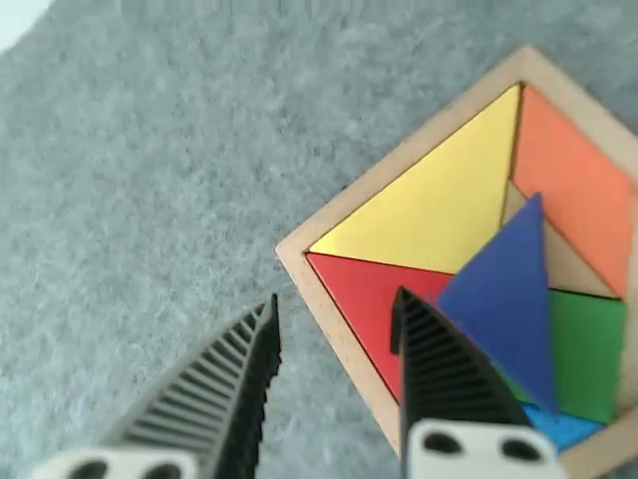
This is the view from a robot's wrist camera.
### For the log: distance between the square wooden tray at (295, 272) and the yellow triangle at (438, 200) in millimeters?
roughly 61 millimetres

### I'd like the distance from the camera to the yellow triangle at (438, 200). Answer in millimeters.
roughly 166 millimetres

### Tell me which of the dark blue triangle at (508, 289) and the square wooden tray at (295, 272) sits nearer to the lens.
the dark blue triangle

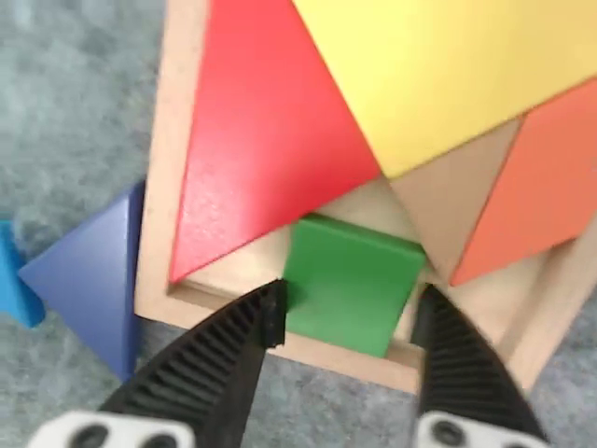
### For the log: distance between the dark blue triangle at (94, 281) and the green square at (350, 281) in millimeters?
roughly 84 millimetres

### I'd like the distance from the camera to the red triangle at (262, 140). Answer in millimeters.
roughly 121 millimetres

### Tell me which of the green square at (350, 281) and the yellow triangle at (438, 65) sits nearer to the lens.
the yellow triangle

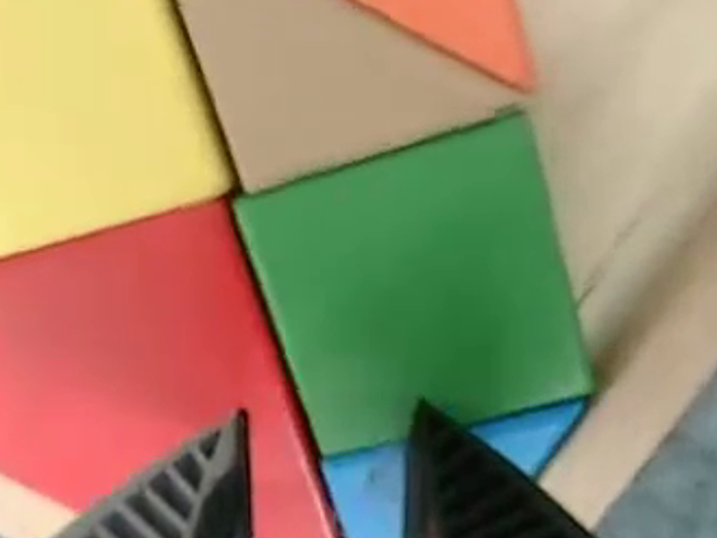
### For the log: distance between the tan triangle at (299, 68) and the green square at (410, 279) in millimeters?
roughly 27 millimetres

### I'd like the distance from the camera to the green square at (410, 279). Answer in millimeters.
roughly 114 millimetres

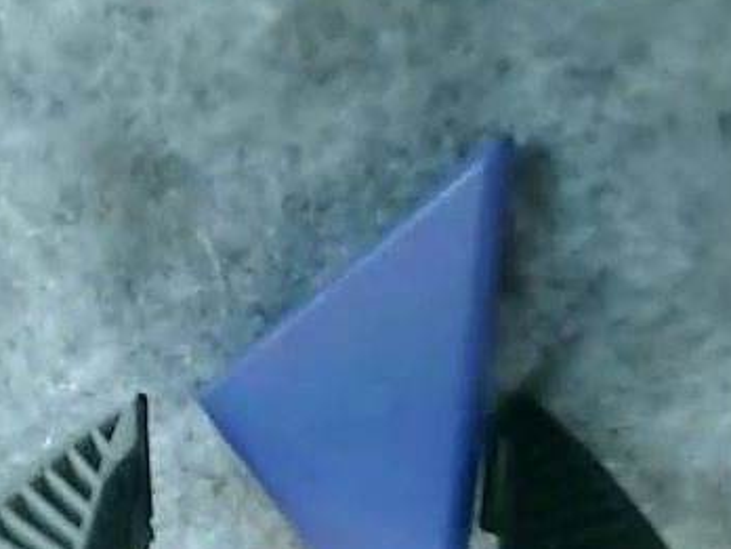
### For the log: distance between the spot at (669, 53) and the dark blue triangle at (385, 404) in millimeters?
roughly 45 millimetres

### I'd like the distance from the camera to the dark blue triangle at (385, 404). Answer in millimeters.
roughly 104 millimetres

